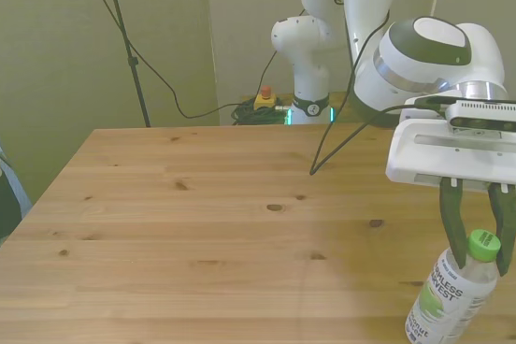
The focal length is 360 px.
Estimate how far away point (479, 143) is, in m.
0.43
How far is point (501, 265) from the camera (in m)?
0.36
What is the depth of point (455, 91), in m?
0.46
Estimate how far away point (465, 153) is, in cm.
42.6
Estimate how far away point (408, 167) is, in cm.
42.9
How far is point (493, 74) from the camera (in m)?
0.46
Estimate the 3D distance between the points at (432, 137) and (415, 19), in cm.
15.7
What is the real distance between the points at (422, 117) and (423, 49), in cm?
8.4
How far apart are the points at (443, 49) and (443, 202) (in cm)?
18.8
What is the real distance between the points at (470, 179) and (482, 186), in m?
0.02
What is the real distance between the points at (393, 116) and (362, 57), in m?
0.13
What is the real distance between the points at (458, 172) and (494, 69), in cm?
15.7
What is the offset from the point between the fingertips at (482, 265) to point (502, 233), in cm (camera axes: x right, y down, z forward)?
2.3, -3.2, 0.4
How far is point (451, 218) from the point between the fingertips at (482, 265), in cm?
5.3
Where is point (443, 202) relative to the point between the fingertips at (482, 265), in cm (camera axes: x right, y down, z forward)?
-1.5, -5.8, 4.9
